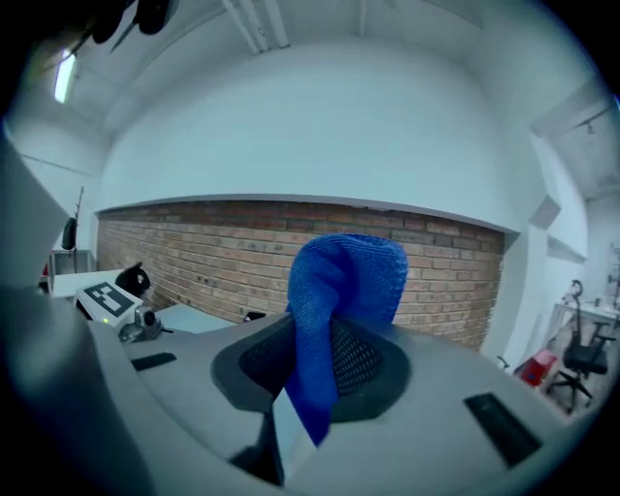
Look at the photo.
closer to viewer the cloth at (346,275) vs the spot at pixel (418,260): the cloth at (346,275)
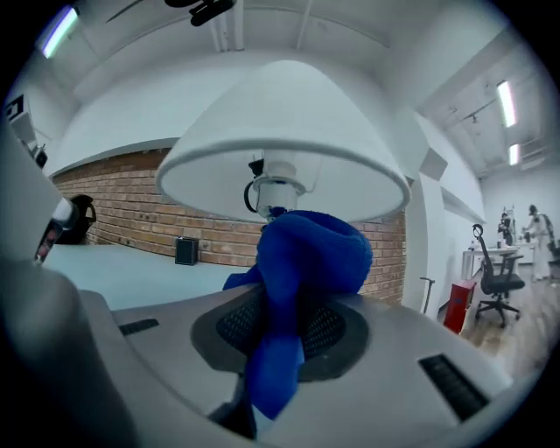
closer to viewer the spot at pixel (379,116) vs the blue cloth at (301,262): the blue cloth at (301,262)
